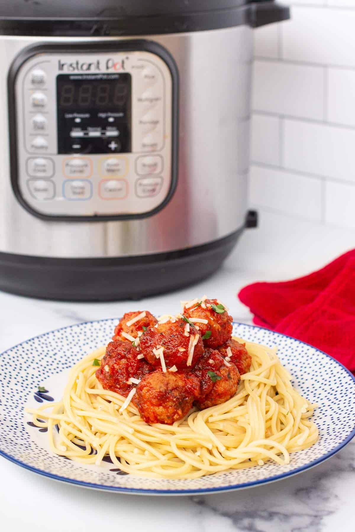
**The length of the instant pot logo text seen at <92, 65> is what in millimeters?**
57 millimetres end to end.

**What would you say the width of the meatball seen at <166, 396> is in millimeters?**
Around 45 millimetres, I'd say.

**Report the longest visible dimension of the shredded parmesan cheese seen at <191, 348>. Report lengths in millimeters.**
It's 22 millimetres long.

